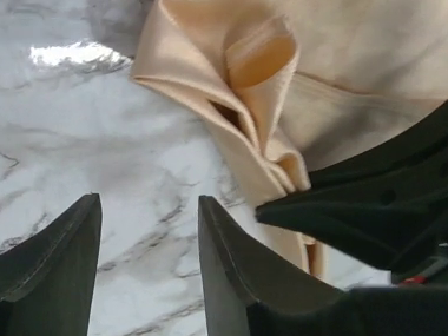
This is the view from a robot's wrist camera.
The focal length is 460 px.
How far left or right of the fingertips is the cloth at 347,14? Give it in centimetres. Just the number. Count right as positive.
+10.0
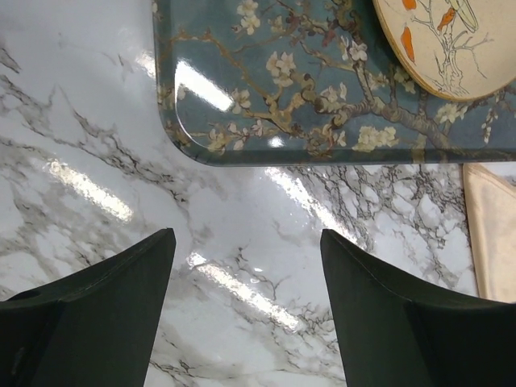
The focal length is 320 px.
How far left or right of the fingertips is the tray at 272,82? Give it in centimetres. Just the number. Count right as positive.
+1.6
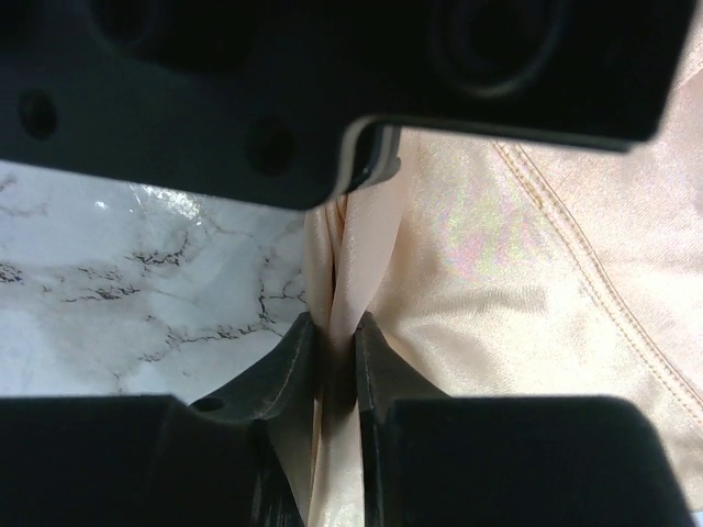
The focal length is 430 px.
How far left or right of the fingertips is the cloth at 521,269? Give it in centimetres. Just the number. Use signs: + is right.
+6.6
